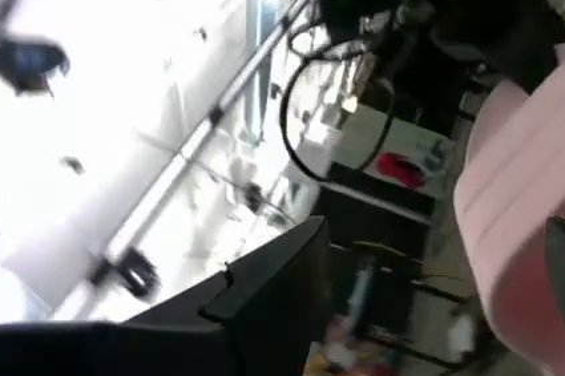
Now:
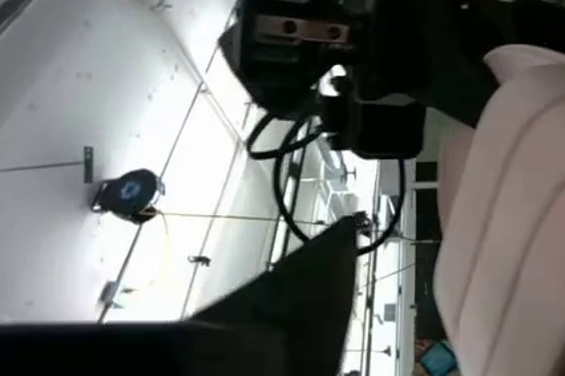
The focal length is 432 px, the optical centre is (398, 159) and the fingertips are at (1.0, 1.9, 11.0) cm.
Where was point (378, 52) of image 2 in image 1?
[469, 8]
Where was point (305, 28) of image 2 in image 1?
out of view
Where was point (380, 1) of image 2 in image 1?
out of view
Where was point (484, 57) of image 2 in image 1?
[555, 45]
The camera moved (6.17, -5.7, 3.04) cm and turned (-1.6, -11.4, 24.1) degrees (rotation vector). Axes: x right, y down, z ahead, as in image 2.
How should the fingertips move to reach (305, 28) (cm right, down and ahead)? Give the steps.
In image 1: out of view, so can't triangulate
Depth ~ 18.5 cm
Right of the camera = (x - centre x) * depth / focal length = (305 - 398) * 18.5 / 432 = -4.0 cm
Down from the camera = (y - centre y) * depth / focal length = (28 - 159) * 18.5 / 432 = -5.6 cm
Offset = (right, down, depth) - fingertips = (-4.0, -5.6, 18.5) - (1.0, 1.9, 11.0) = (-5.0, -7.5, 7.5) cm
Would the fingertips close on that exact spot? no
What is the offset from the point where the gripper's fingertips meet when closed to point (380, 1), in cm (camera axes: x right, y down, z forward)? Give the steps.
In image 1: out of view, so can't triangulate
Depth ~ 18.8 cm
Right of the camera = (x - centre x) * depth / focal length = (380 - 398) * 18.8 / 432 = -0.8 cm
Down from the camera = (y - centre y) * depth / focal length = (1 - 159) * 18.8 / 432 = -6.9 cm
Offset = (right, down, depth) - fingertips = (-0.8, -6.9, 18.8) - (1.0, 1.9, 11.0) = (-1.8, -8.8, 7.8) cm
Would the fingertips close on that exact spot? no
